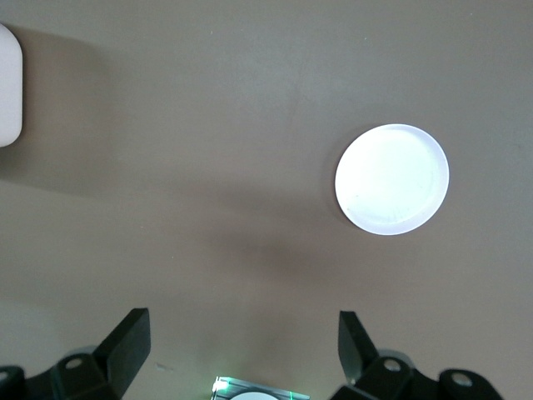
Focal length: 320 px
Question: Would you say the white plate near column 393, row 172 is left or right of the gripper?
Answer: Right.

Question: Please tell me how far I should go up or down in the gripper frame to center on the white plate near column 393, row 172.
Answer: 2.5 in up.

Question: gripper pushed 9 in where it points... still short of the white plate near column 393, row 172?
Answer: Yes.

